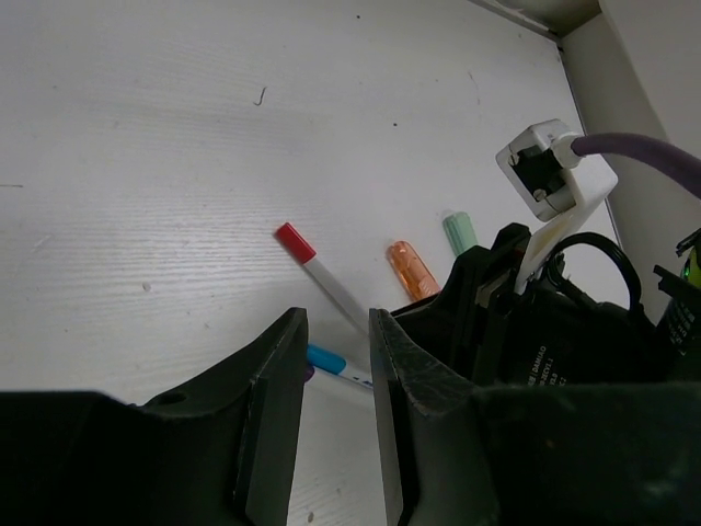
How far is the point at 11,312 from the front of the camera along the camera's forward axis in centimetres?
20.5

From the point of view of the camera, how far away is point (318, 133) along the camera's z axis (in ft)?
1.134

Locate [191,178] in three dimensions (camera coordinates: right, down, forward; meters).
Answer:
(-0.105, -0.059, 0.275)

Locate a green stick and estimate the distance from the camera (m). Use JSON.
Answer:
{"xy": [461, 233], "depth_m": 0.402}

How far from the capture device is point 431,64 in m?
0.462

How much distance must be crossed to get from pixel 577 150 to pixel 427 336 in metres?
0.125

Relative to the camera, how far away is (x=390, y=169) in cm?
38.4

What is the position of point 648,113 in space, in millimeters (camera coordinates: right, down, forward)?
(440, -232, 632)

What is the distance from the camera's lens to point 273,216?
30.3cm

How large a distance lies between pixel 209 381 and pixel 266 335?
3.1cm

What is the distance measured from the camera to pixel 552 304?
0.673ft

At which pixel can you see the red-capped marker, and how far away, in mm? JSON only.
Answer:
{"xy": [319, 269], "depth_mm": 314}

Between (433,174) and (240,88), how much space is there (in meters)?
0.196

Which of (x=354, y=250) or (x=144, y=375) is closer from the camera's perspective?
(x=144, y=375)

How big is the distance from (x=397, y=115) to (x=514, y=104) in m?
0.226

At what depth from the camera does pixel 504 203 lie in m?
0.478

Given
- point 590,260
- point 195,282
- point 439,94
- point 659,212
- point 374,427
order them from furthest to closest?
point 659,212 → point 590,260 → point 439,94 → point 374,427 → point 195,282

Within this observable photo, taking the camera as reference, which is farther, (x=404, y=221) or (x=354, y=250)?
(x=404, y=221)

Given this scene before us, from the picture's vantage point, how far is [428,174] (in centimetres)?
41.3
